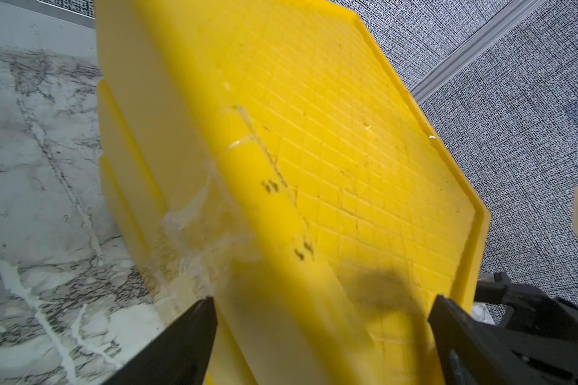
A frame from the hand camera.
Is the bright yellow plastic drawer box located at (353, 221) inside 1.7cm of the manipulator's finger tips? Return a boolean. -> False
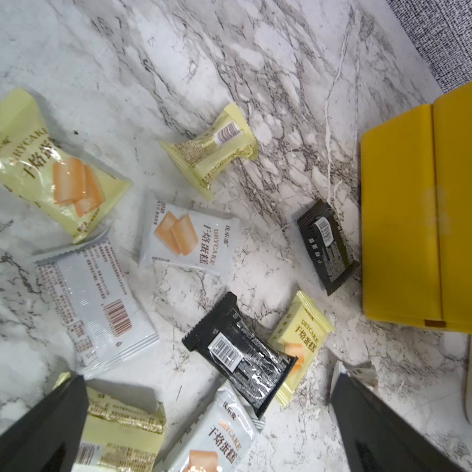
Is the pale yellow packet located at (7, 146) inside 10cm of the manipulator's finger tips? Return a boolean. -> False
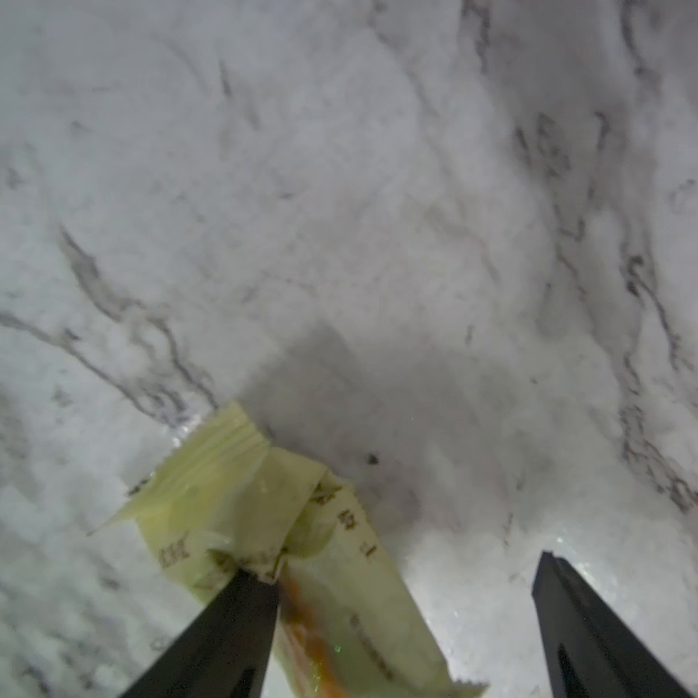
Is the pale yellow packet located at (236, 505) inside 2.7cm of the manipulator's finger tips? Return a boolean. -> False
